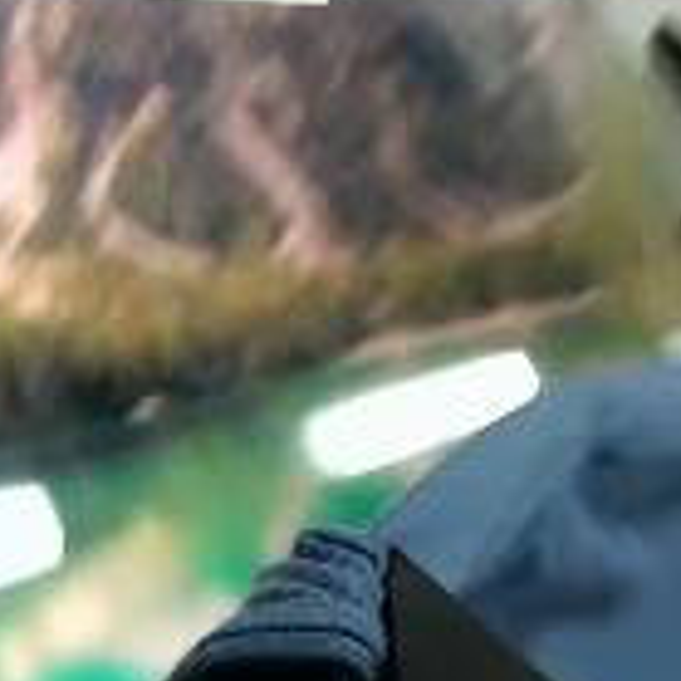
1. Depth reading at point (7,462) (centimeters)? No need to be exact.
53
2. Depth reading at point (678,61) (centimeters)? No need to be exact.
225
3. Depth reading at point (546,360) (centimeters)? No need to be exact.
88
4. Depth reading at point (649,164) (centimeters)? No need to be exact.
119
5. Depth reading at point (316,472) (centimeters)? No need to be exact.
66
6. Depth reading at point (257,227) (centimeters)? No need to be exact.
74
7. Let me know the depth of point (164,159). (Unit: centimeters) No need to be exact.
72
